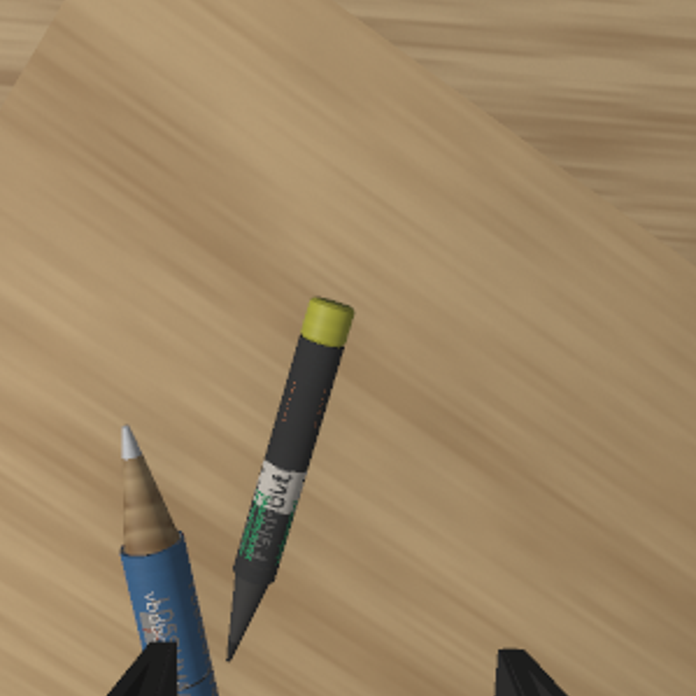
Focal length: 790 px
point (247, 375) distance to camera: 22.2 cm
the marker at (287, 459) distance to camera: 21.3 cm
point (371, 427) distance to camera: 22.6 cm
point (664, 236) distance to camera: 22.3 cm
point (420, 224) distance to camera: 21.7 cm
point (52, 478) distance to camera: 22.3 cm
